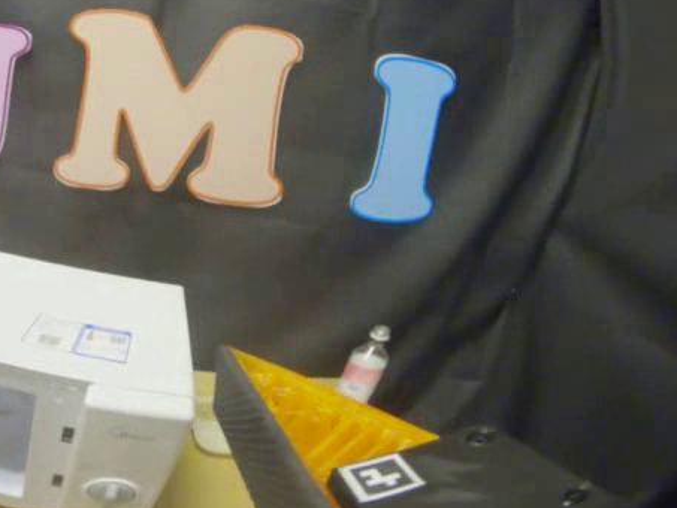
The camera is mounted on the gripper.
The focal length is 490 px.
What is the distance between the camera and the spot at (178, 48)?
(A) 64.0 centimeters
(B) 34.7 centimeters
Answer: A
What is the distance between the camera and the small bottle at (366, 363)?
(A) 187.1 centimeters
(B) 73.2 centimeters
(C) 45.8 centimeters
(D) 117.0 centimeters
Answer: B
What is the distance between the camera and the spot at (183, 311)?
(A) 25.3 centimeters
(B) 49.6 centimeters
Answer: B
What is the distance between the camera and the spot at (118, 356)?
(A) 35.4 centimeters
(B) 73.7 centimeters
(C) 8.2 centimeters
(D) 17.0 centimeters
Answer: A
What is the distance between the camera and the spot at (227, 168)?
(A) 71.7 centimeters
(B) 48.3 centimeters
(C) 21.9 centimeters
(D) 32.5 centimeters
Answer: A
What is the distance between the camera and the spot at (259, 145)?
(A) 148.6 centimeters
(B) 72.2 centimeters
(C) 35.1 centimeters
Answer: B
